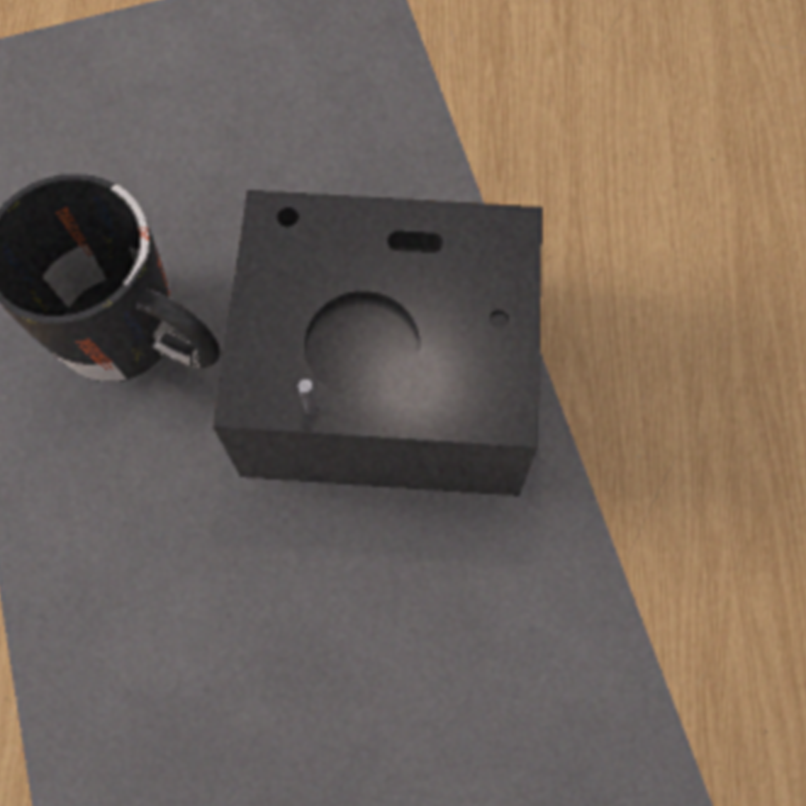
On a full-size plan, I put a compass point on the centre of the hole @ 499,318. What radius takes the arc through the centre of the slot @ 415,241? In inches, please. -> roughly 2.0 in
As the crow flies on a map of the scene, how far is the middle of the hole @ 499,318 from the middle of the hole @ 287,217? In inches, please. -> roughly 4.1 in
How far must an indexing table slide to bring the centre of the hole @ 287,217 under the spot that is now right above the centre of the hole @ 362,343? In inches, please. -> roughly 2.7 in
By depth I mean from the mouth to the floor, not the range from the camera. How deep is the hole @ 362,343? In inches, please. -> roughly 0.3 in
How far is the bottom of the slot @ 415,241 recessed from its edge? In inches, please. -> roughly 0.4 in
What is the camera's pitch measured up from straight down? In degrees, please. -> roughly 19 degrees
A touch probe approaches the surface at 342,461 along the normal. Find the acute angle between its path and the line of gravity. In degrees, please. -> roughly 90 degrees
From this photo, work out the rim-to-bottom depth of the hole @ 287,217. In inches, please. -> roughly 0.5 in
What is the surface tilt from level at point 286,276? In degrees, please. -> roughly 0 degrees
